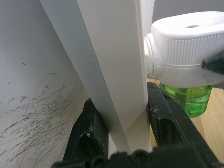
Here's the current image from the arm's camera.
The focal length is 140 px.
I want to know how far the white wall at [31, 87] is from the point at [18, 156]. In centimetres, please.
5.0 centimetres
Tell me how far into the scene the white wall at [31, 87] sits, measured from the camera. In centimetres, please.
8.9 centimetres
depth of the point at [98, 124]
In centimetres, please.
7.1 centimetres
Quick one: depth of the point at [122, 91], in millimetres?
62 millimetres
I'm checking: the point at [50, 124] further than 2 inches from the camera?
Yes
